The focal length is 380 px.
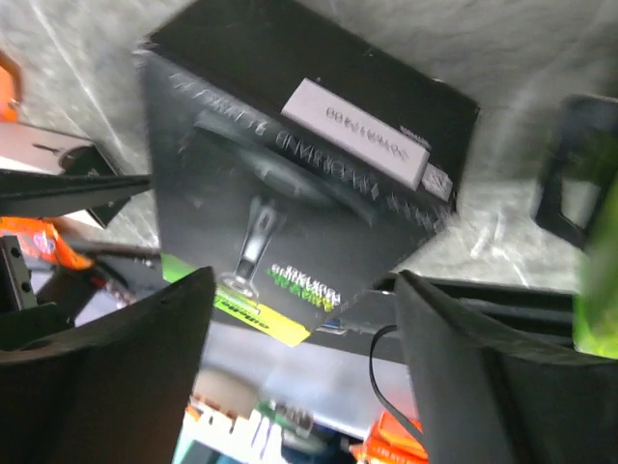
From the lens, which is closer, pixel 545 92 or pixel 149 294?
pixel 545 92

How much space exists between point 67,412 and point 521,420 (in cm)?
7.5

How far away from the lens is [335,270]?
0.480 feet

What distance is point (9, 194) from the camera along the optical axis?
0.164 meters

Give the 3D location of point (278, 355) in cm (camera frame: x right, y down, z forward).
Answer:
(-4.9, 16.2, 49.2)

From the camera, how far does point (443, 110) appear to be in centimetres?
12.0

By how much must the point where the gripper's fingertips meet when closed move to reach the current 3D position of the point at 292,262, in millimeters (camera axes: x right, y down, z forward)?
(-5, -5, 7)

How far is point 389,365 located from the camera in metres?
0.355

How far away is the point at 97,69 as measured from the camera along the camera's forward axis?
0.195 metres

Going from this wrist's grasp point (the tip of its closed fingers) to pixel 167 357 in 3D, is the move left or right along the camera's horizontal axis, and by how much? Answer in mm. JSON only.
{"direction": "left", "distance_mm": 36}

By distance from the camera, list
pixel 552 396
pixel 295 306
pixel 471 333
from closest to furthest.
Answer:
pixel 552 396 → pixel 471 333 → pixel 295 306

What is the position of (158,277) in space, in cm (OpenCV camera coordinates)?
(-18.2, 5.5, 43.7)

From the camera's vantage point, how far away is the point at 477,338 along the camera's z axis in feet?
0.263

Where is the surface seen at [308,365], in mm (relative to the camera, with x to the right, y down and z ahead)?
(-10, 170, 474)

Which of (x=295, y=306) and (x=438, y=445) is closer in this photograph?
(x=438, y=445)

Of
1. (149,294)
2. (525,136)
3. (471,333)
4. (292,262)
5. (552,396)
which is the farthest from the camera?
(149,294)

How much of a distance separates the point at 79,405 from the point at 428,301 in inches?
3.35

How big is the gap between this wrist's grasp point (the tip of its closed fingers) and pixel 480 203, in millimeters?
83

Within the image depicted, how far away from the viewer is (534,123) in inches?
4.99

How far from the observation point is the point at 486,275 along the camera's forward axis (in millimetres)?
201

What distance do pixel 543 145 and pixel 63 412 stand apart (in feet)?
0.499

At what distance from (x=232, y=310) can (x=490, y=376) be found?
0.644ft

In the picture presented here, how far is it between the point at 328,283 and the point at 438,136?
0.074 metres

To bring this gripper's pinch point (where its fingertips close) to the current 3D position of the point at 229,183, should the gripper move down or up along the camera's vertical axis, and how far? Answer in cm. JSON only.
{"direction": "up", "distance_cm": 3.4}

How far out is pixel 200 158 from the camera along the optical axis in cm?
12.4

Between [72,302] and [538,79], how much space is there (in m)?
0.590
